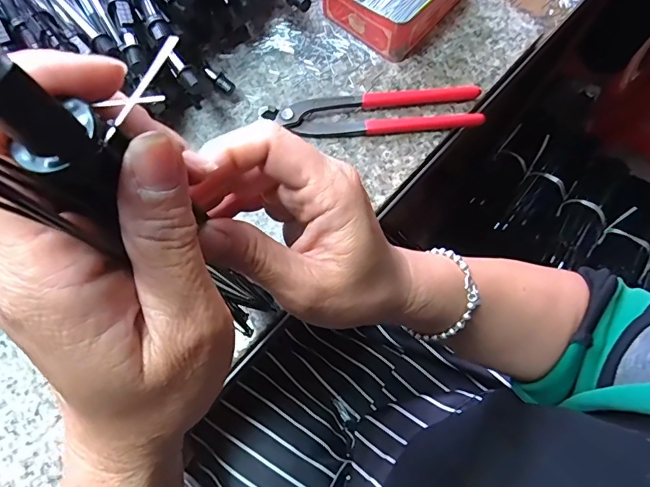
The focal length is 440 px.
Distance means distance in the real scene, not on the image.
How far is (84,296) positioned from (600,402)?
0.282 meters

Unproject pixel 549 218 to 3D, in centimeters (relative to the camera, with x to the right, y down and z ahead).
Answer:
(48.7, -5.4, 95.8)

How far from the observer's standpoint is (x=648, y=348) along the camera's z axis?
0.251m

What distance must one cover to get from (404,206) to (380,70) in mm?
740

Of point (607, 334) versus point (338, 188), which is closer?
point (338, 188)

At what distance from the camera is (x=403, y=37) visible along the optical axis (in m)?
0.397

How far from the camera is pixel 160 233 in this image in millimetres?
115

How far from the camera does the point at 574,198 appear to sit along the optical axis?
0.992 meters

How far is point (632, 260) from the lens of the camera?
974 millimetres

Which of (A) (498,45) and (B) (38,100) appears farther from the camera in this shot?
(A) (498,45)

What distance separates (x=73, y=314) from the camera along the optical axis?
104 millimetres

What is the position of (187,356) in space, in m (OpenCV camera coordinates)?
(-0.038, 0.031, 0.121)

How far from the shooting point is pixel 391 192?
15.12 inches

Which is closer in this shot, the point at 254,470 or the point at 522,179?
the point at 254,470

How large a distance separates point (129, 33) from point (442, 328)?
307mm

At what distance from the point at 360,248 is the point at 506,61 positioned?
0.335 meters

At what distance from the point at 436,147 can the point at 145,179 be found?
1.080ft

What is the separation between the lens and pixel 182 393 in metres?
0.128

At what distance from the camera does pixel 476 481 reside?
267 mm

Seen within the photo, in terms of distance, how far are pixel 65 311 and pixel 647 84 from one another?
1.382 m

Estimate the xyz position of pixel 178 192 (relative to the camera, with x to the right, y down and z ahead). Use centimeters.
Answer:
(-3.9, -1.4, 11.8)

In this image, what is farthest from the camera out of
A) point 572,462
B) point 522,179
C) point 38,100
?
point 522,179

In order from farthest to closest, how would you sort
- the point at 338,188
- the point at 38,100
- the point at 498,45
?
the point at 498,45
the point at 338,188
the point at 38,100
